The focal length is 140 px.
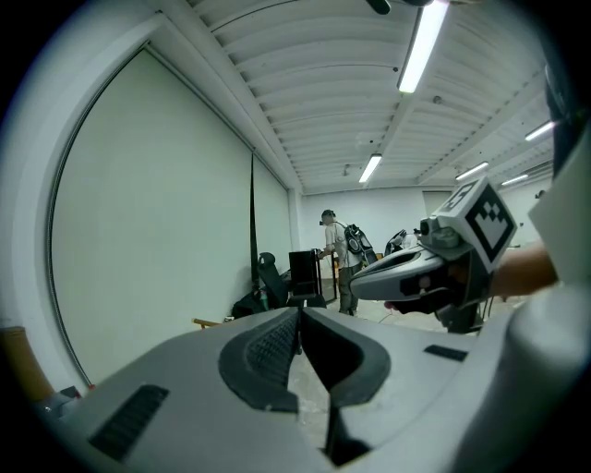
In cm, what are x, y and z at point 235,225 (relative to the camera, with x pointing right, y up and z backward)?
(-64.4, 12.4, -142.2)

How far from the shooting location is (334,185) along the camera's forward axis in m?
4.184

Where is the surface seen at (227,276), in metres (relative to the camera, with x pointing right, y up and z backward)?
(-0.647, -0.373, -1.215)

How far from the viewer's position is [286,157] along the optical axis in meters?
2.578

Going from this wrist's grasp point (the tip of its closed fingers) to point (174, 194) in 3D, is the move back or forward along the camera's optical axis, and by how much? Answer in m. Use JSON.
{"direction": "forward", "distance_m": 0.610}

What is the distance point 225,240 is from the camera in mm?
1242

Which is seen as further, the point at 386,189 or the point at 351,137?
the point at 386,189

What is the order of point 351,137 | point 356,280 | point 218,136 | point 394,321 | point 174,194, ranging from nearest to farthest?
point 356,280, point 174,194, point 218,136, point 394,321, point 351,137

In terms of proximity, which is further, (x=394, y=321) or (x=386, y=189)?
(x=386, y=189)

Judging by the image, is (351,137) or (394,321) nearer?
(394,321)

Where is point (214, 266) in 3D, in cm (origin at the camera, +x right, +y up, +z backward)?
(-68.5, -24.7, -106.5)

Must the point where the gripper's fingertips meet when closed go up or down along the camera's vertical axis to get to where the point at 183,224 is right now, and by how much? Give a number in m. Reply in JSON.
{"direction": "up", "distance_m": 0.144}

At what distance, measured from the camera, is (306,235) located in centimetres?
426.7

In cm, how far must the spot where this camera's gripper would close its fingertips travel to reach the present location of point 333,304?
265.7

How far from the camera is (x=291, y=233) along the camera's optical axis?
3.505m

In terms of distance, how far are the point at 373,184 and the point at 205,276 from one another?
4783 mm

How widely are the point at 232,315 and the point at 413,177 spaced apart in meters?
5.647

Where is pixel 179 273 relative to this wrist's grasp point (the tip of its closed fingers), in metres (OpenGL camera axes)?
(-0.754, -0.181, -0.614)

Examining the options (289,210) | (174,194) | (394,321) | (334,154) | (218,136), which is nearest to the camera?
(174,194)

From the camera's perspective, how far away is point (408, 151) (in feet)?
7.376

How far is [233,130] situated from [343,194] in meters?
3.666

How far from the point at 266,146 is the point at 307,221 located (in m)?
2.749

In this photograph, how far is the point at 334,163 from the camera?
9.614 ft

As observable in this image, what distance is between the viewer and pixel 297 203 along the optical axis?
3734 millimetres

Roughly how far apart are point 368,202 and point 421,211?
1891 mm

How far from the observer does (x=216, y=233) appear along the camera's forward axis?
3.688ft

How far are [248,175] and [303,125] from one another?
114.7cm
